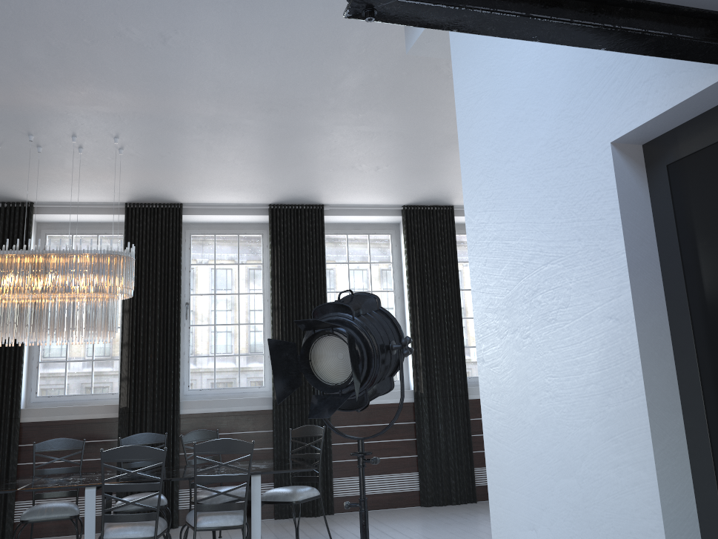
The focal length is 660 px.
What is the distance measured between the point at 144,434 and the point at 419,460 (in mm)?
2904

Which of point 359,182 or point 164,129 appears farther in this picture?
point 359,182

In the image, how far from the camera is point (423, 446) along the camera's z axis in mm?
7141

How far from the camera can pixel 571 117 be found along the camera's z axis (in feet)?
6.92

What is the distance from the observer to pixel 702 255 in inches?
69.0

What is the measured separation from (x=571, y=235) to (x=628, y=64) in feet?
1.80

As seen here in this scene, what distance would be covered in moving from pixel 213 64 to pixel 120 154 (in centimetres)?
176

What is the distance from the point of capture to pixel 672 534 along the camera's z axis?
174cm

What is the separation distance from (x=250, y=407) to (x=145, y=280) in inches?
68.2

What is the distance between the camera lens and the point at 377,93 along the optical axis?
4.68 metres

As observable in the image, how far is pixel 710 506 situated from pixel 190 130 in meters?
4.47

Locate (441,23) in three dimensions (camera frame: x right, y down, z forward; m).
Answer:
(0.16, -0.47, 1.25)

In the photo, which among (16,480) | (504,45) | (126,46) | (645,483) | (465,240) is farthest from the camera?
(465,240)

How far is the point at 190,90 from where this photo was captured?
178 inches

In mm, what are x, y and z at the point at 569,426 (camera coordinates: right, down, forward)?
(675, 503, 2127)

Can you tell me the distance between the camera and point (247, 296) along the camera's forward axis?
7.51m

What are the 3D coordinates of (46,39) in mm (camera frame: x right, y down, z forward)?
(-1826, -1341, 3784)

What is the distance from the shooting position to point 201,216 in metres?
7.29

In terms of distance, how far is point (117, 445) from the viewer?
21.8ft

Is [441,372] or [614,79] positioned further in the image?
[441,372]

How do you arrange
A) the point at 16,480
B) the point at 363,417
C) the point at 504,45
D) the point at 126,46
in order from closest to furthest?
the point at 504,45 < the point at 126,46 < the point at 16,480 < the point at 363,417

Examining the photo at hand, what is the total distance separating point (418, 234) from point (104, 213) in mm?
3464
